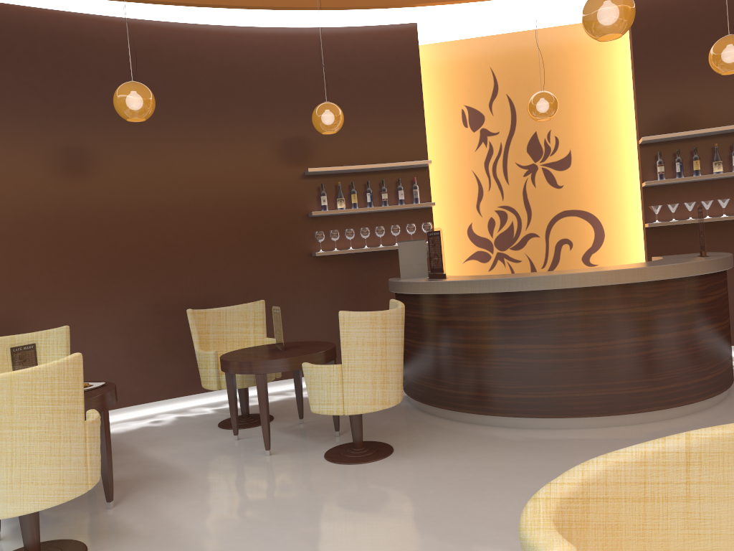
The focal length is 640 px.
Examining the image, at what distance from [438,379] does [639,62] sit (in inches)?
161

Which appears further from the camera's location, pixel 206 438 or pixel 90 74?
pixel 90 74

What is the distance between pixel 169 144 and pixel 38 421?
4.02 m

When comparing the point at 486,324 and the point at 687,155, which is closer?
the point at 486,324

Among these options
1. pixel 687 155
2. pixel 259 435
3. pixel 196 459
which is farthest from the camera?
pixel 687 155

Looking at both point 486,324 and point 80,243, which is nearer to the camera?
point 486,324

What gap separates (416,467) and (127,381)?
10.9 feet

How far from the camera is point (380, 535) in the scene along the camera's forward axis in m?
3.06

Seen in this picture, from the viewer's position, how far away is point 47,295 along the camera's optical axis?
5.68 metres

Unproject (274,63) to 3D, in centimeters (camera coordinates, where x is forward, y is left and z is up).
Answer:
(667, 97, 222)

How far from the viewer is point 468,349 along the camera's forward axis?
475 cm

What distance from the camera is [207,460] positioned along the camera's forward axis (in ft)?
14.7

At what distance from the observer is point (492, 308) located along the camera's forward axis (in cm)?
460

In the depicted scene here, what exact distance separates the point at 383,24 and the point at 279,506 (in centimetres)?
545

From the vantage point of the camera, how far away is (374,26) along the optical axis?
6873mm

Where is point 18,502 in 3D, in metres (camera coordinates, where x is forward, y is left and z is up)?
(2.77, 1.51, -0.99)

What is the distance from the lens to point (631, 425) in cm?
444

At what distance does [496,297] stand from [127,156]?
3.78 metres

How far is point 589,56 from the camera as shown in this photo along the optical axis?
24.2 feet

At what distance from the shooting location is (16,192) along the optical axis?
18.2ft

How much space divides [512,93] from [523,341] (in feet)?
13.2

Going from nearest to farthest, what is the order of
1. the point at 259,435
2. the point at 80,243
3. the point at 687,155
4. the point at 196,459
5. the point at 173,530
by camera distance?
the point at 173,530 → the point at 196,459 → the point at 259,435 → the point at 80,243 → the point at 687,155

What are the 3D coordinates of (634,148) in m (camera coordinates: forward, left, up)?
(7.34, -3.09, 1.46)
